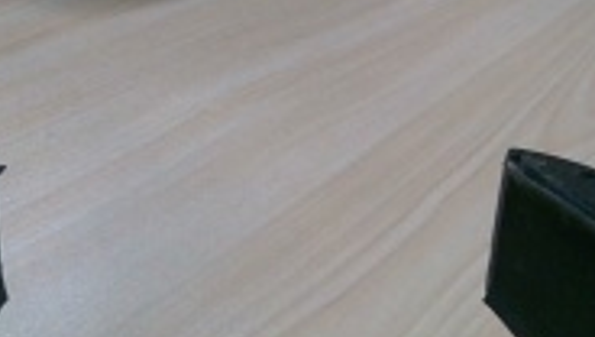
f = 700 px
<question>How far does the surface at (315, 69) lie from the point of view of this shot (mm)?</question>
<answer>239 millimeters</answer>
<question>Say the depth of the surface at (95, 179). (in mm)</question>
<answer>179 millimeters</answer>
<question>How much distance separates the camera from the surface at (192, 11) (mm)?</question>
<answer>230 millimeters</answer>
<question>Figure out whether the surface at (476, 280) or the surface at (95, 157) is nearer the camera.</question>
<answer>The surface at (95, 157)</answer>
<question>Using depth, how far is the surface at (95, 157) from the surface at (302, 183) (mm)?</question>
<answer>61 millimeters</answer>
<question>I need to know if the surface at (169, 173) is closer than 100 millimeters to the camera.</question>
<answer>No</answer>
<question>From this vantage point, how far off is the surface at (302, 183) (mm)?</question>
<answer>209 millimeters</answer>
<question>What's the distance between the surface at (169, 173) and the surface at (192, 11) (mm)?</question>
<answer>66 millimeters</answer>
